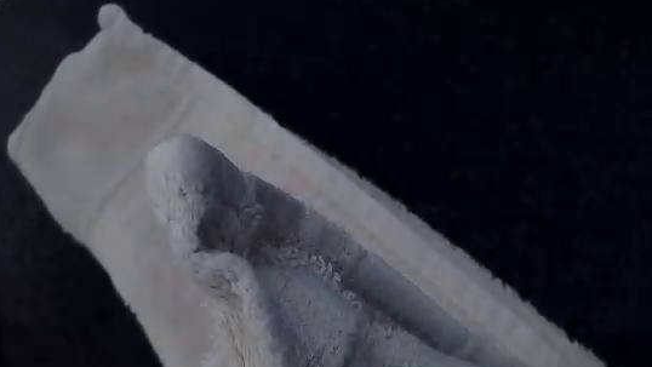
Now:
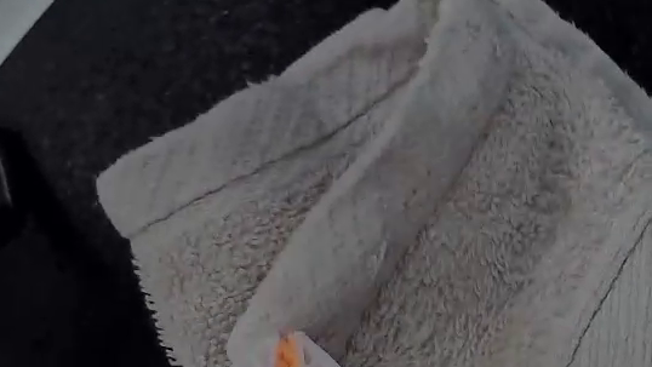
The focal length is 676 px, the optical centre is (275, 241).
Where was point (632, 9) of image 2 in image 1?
[236, 41]
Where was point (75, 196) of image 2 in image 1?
out of view
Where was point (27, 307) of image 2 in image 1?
out of view
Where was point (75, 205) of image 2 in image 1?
out of view
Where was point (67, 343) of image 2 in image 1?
out of view
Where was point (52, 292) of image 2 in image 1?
out of view
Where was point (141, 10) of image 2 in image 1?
out of view
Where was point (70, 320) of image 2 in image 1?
out of view
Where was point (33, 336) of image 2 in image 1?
out of view
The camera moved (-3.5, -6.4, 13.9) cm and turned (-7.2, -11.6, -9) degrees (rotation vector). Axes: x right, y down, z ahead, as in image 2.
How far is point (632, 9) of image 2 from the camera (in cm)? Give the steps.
Match in image 1: (236, 41)
Lens distortion: too large to triangulate
Depth by eye ≈ 14.2 cm
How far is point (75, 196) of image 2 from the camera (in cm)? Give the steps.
Match in image 1: out of view, so can't triangulate
Depth by eye ≈ 26.8 cm
